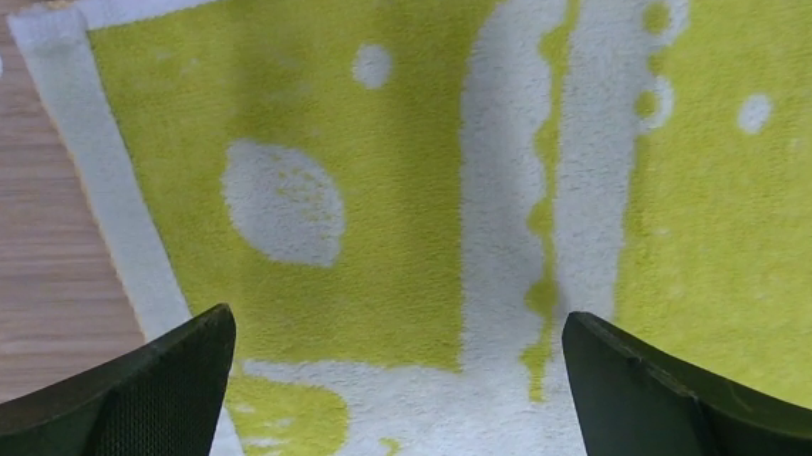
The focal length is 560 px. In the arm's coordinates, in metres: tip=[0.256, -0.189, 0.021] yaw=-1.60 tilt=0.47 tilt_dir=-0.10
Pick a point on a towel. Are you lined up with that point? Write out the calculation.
Towel: pixel (417, 141)
Spot straight below the gripper: (402, 298)
Gap right in the picture ≈ 0.004 m
Gap up in the picture ≈ 0.046 m
Picture right, in the arm's axes = (cos(yaw), sin(yaw)) = (cos(-1.60), sin(-1.60)) = (-0.029, -1.000)
Picture up, in the arm's axes = (-sin(yaw), cos(yaw)) = (1.000, -0.029)
Move = gap right × picture right + gap up × picture up = 0.004 × (-0.029, -1.000) + 0.046 × (1.000, -0.029) = (0.046, -0.005) m
Target = tip + move = (0.256, -0.189) + (0.046, -0.005) = (0.302, -0.194) m
Distance to move = √(0.046² + (-0.005)²) = 0.046 m
Lined up (within 0.02 m)? 0.046 ≥ 0.02, so no
